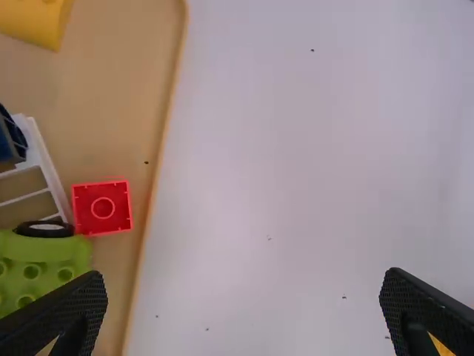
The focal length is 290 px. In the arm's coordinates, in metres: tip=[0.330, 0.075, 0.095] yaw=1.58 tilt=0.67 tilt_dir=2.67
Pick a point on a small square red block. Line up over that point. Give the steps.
Small square red block: pixel (101, 204)
Going straight down, the gripper lands at: (185, 248)
Gap right in the picture ≈ -0.056 m
Gap up in the picture ≈ 0.032 m
Picture right, in the arm's axes = (cos(yaw), sin(yaw)) = (cos(1.58), sin(1.58)) = (-0.009, 1.000)
Picture up, in the arm's axes = (-sin(yaw), cos(yaw)) = (-1.000, -0.009)
Move = gap right × picture right + gap up × picture up = -0.056 × (-0.009, 1.000) + 0.032 × (-1.000, -0.009) = (-0.031, -0.056) m
Goal = tip + move = (0.330, 0.075) + (-0.031, -0.056) = (0.299, 0.019) m
Length of the move = √((-0.031)² + (-0.056)²) = 0.064 m
Lined up before moving (within 0.02 m)? 0.064 ≥ 0.02, so no
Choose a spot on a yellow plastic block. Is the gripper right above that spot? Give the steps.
Yellow plastic block: pixel (33, 21)
Going straight down, the gripper lands at: (185, 248)
Gap right in the picture ≈ -0.098 m
Gap up in the picture ≈ 0.140 m
Picture right, in the arm's axes = (cos(yaw), sin(yaw)) = (cos(1.58), sin(1.58)) = (-0.009, 1.000)
Picture up, in the arm's axes = (-sin(yaw), cos(yaw)) = (-1.000, -0.009)
Move = gap right × picture right + gap up × picture up = -0.098 × (-0.009, 1.000) + 0.140 × (-1.000, -0.009) = (-0.139, -0.099) m
Goal = tip + move = (0.330, 0.075) + (-0.139, -0.099) = (0.191, -0.024) m
Length of the move = √((-0.139)² + (-0.099)²) = 0.171 m
Lined up (within 0.02 m)? 0.171 ≥ 0.02, so no
